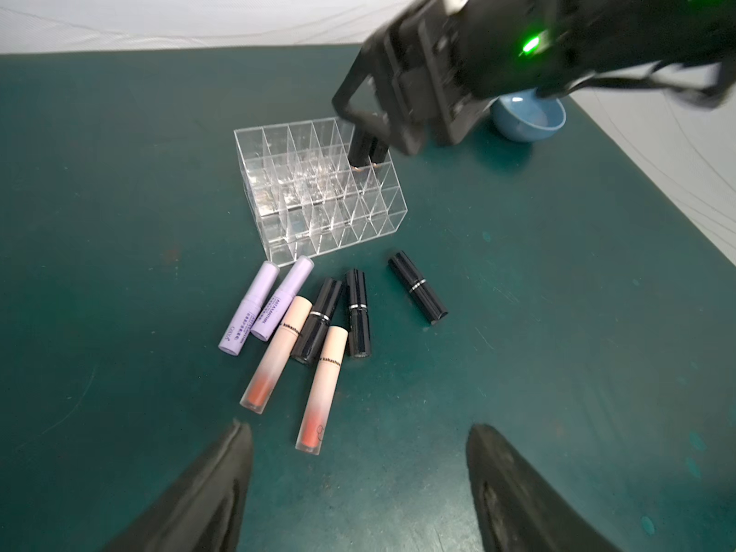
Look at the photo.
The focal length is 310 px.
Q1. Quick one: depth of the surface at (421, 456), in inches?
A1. 10.1 inches.

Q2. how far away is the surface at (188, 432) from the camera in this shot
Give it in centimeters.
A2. 22.4 centimeters.

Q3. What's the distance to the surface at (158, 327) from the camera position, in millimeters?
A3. 248 millimeters.

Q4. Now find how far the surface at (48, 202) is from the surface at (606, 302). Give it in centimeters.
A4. 59.0 centimeters.

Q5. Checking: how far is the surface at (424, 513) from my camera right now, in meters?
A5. 0.241 meters.

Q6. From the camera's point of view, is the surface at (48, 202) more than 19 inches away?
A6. No.

